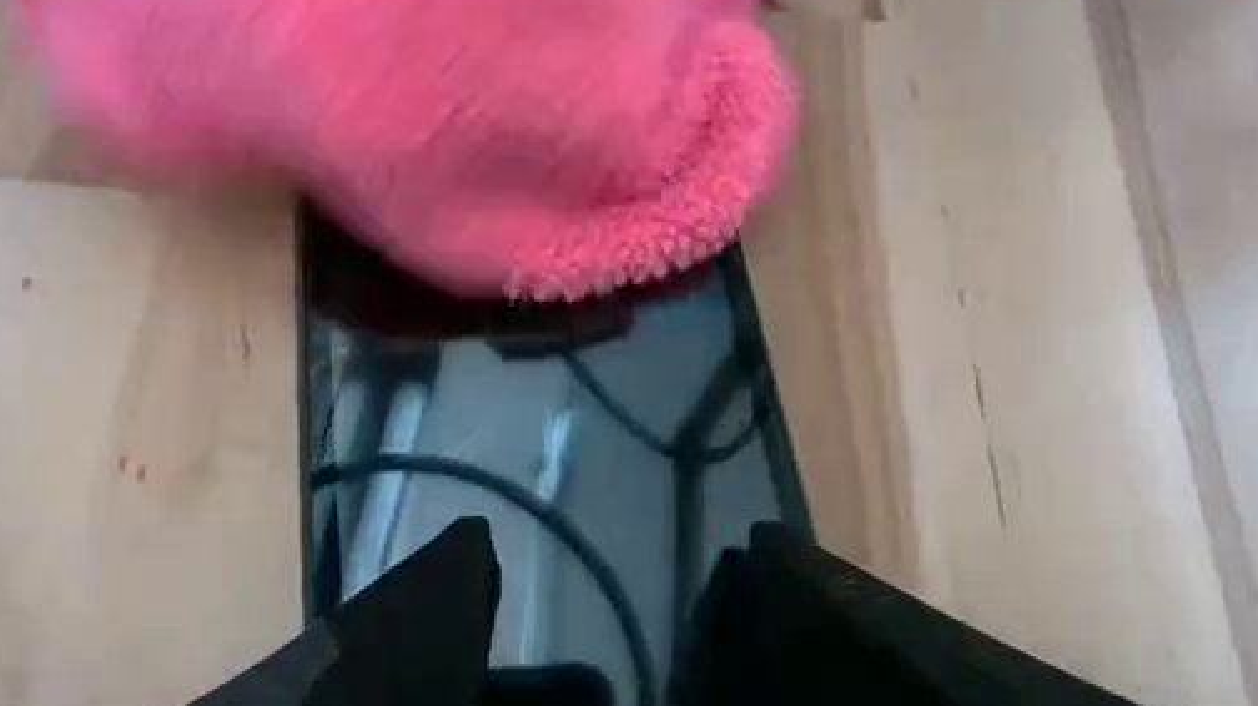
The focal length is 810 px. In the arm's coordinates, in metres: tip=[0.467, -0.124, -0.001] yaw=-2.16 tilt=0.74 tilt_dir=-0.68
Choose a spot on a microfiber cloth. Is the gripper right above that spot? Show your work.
Microfiber cloth: pixel (527, 116)
Where the gripper would land: (611, 580)
Error right in the image ≈ -0.015 m
Error up in the image ≈ 0.060 m
Image right, in the arm's axes = (cos(yaw), sin(yaw)) = (cos(-2.16), sin(-2.16)) = (-0.556, -0.831)
Image up, in the arm's axes = (-sin(yaw), cos(yaw)) = (0.831, -0.556)
Move = error right · image right + error up · image up = -0.015 · (-0.556, -0.831) + 0.060 · (0.831, -0.556) = (0.058, -0.021) m
New position = tip + move = (0.467, -0.124) + (0.058, -0.021) = (0.525, -0.145) m
Length of the move = √(0.058² + (-0.021)²) = 0.062 m
Lined up (within 0.02 m)? 0.062 ≥ 0.02, so no
